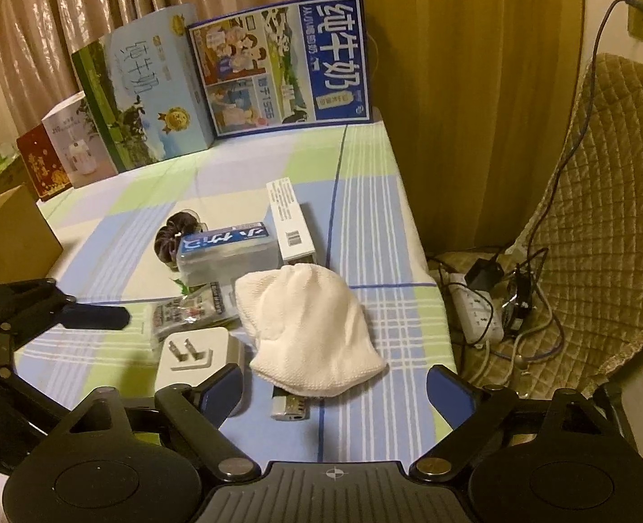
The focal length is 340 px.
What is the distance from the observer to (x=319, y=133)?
531 mm

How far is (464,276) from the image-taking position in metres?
0.64

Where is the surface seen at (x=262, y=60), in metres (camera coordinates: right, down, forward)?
(-0.097, -0.327, 0.474)

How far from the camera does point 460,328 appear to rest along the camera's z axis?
0.57m

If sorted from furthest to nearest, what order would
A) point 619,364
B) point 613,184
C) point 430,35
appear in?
1. point 430,35
2. point 613,184
3. point 619,364

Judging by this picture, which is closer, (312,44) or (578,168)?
(312,44)

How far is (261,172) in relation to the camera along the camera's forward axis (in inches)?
18.09

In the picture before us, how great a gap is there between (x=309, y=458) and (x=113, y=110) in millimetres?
616

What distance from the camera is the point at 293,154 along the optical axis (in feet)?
1.59

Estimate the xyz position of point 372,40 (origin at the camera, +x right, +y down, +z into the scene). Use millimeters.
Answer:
(88, -405, 518)

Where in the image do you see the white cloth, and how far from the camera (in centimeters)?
[308, 328], 21.1 centimeters

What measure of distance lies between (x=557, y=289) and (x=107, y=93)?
3.166 ft

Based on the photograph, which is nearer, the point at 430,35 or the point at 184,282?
the point at 184,282

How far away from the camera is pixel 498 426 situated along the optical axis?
0.215 ft

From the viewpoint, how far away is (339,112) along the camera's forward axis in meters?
0.53

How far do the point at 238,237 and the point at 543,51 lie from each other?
70.3 cm

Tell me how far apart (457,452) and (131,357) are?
292mm

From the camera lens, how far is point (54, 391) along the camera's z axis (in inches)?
9.53
